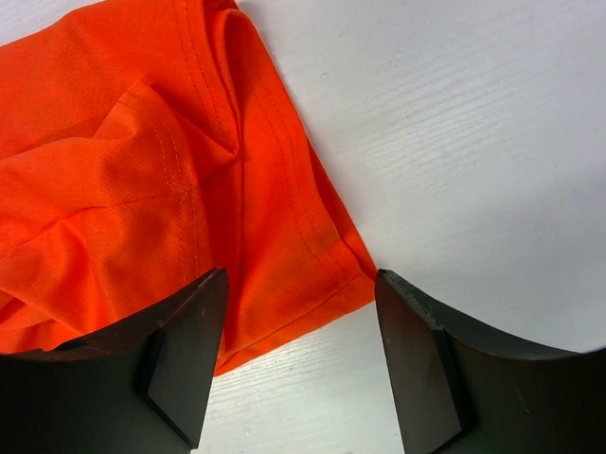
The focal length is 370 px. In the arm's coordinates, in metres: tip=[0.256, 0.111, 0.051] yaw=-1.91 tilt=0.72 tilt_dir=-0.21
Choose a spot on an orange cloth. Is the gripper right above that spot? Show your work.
Orange cloth: pixel (158, 161)
Spot straight below the gripper: (311, 254)
Gap right in the image ~ -0.065 m
Gap up in the image ~ 0.047 m
Image right, in the arm's axes = (cos(yaw), sin(yaw)) = (cos(-1.91), sin(-1.91)) = (-0.333, -0.943)
Image up, in the arm's axes = (-sin(yaw), cos(yaw)) = (0.943, -0.333)
Move = gap right * image right + gap up * image up = -0.065 * (-0.333, -0.943) + 0.047 * (0.943, -0.333) = (0.066, 0.046) m
New position = tip + move = (0.256, 0.111) + (0.066, 0.046) = (0.322, 0.157) m
Distance to move = sqrt(0.066**2 + 0.046**2) = 0.080 m
Lined up (within 0.02 m)? 0.080 >= 0.02, so no
